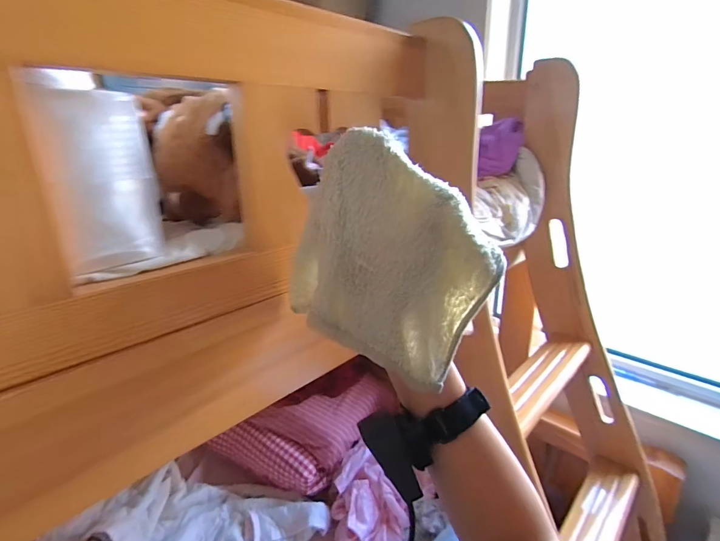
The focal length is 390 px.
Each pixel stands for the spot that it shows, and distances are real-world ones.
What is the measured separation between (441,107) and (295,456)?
1.08m

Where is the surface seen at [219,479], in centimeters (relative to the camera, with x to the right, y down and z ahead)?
(-47.1, 70.1, 131.6)

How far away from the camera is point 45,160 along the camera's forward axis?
249mm

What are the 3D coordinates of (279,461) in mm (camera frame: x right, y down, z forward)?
(-246, 583, 1204)

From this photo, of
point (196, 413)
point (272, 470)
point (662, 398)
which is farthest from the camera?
point (272, 470)

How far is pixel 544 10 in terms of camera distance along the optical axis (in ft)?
3.47

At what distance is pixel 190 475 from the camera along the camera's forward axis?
1.32 m

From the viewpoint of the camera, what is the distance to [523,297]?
2.897ft

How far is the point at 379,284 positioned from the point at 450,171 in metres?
0.25

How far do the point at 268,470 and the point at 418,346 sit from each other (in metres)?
1.14

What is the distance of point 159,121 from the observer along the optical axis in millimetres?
365

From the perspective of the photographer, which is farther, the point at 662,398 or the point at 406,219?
the point at 662,398

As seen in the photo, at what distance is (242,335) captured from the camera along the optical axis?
1.271ft

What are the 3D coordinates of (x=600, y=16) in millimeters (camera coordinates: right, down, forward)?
(521, -551, 852)

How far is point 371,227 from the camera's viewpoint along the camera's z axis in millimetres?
321

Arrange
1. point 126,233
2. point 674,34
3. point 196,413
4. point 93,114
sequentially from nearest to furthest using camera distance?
point 93,114 < point 126,233 < point 196,413 < point 674,34

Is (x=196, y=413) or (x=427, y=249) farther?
(x=196, y=413)

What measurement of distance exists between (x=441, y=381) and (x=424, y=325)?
0.169 ft

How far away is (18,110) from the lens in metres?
0.23

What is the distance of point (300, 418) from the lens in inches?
49.52

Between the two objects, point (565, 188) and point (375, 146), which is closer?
point (375, 146)

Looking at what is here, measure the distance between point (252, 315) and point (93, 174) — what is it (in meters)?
0.18

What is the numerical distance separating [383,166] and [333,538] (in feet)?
3.78
